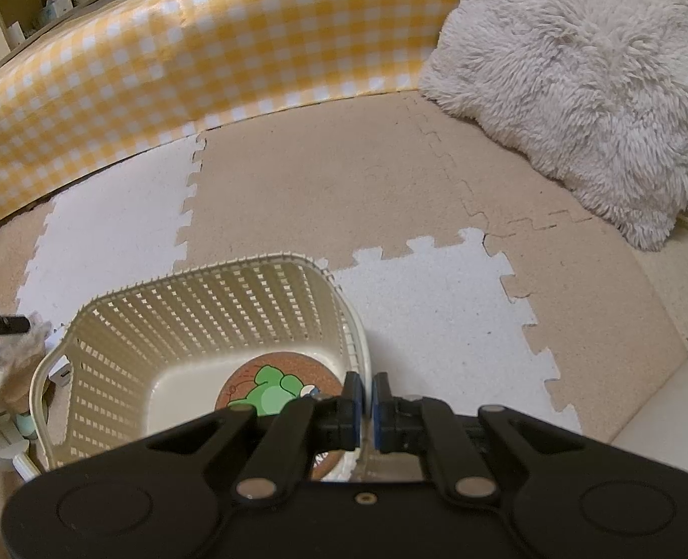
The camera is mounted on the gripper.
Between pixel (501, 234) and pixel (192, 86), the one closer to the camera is pixel (501, 234).
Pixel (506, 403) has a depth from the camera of 231 mm.
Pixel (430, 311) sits 281 mm from the camera.
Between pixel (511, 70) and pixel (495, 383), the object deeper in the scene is pixel (511, 70).
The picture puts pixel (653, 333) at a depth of 236 mm.
